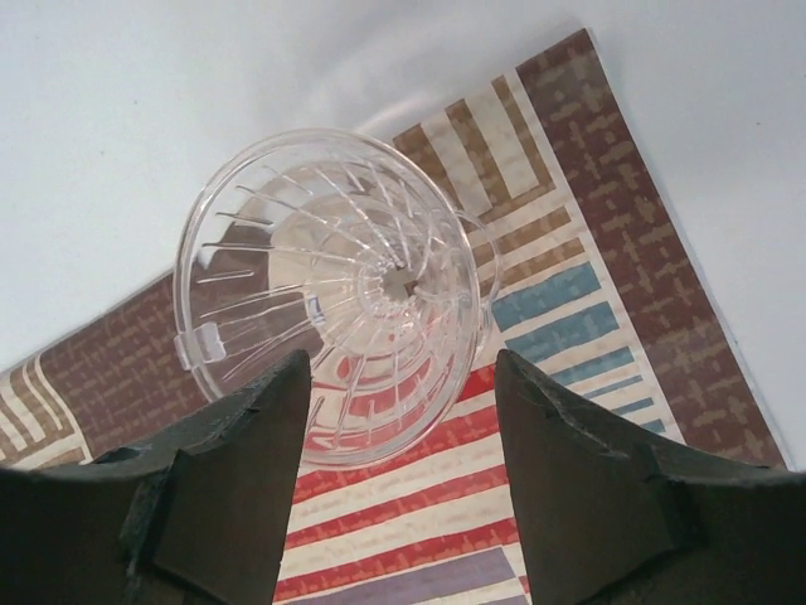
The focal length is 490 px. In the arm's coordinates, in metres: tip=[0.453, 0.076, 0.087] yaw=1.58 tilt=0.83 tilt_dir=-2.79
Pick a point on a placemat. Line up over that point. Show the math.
Placemat: at (602, 303)
Going straight down, the gripper lands at: (455, 323)
Error right in the picture ≈ 0.059 m
Error up in the picture ≈ 0.010 m
Picture right, in the arm's axes = (cos(yaw), sin(yaw)) = (cos(1.58), sin(1.58)) = (-0.009, 1.000)
Picture up, in the arm's axes = (-sin(yaw), cos(yaw)) = (-1.000, -0.009)
Move = error right * picture right + error up * picture up = 0.059 * (-0.009, 1.000) + 0.010 * (-1.000, -0.009) = (-0.011, 0.059) m
New position = tip + move = (0.453, 0.076) + (-0.011, 0.059) = (0.442, 0.135) m
Length of the move = sqrt((-0.011)^2 + 0.059^2) = 0.060 m
Already lined up (within 0.02 m)? 0.060 >= 0.02, so no
